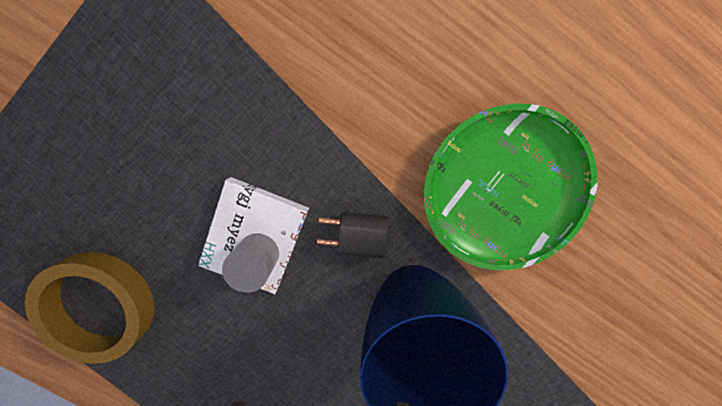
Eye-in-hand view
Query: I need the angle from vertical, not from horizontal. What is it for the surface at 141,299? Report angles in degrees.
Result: 0
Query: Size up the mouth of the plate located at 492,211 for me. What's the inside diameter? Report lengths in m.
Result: 0.128
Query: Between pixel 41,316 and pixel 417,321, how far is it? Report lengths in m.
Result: 0.334
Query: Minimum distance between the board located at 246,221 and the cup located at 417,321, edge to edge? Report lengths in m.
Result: 0.081
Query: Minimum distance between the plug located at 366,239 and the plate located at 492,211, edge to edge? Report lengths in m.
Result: 0.031
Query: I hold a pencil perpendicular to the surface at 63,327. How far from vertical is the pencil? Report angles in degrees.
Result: 90
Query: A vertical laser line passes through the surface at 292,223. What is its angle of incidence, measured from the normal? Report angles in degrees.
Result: 0
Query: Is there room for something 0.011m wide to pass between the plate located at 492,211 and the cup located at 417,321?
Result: yes
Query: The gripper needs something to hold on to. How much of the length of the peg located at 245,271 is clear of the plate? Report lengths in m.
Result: 0.037
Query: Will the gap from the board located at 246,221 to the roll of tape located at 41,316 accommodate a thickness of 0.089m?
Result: no
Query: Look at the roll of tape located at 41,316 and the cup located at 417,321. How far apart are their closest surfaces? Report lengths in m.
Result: 0.201
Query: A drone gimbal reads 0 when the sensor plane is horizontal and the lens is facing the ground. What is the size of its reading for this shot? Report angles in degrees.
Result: 16
